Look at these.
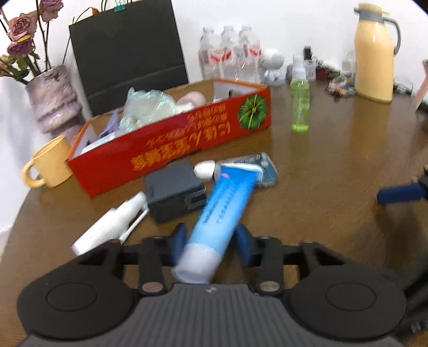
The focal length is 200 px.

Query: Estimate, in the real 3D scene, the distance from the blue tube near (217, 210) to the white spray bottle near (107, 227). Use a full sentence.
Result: From the blue tube near (217, 210) to the white spray bottle near (107, 227) it is 112 millimeters.
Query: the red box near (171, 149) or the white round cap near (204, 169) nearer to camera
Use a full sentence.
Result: Of the two, the red box near (171, 149) and the white round cap near (204, 169), the one nearest the camera is the white round cap.
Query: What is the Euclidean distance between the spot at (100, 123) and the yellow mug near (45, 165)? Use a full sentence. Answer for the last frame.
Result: A straight line from the spot at (100, 123) to the yellow mug near (45, 165) would be 168 millimeters long.
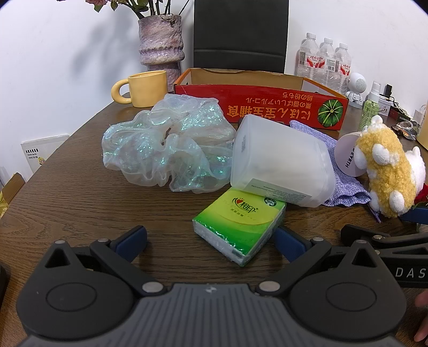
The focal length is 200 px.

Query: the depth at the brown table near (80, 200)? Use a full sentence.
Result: The brown table near (80, 200) lies at roughly 189 millimeters from the camera.
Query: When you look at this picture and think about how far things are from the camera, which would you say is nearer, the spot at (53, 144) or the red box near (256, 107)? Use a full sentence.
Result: From the camera's viewpoint, the closer of the spot at (53, 144) and the red box near (256, 107) is the red box near (256, 107).
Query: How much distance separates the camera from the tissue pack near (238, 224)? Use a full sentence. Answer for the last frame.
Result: The estimated depth of the tissue pack near (238, 224) from the camera is 144 millimeters.
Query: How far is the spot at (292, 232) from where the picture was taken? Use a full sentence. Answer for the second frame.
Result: From the lens, the spot at (292, 232) is about 123 millimeters away.
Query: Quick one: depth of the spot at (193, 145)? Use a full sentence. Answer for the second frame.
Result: In camera coordinates, the spot at (193, 145) has a depth of 183 millimeters.
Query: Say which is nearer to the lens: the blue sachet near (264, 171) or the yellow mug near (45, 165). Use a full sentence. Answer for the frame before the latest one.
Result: Between the blue sachet near (264, 171) and the yellow mug near (45, 165), the lens is nearest to the blue sachet.
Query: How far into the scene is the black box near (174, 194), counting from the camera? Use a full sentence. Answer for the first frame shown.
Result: The estimated depth of the black box near (174, 194) from the camera is 189 millimeters.
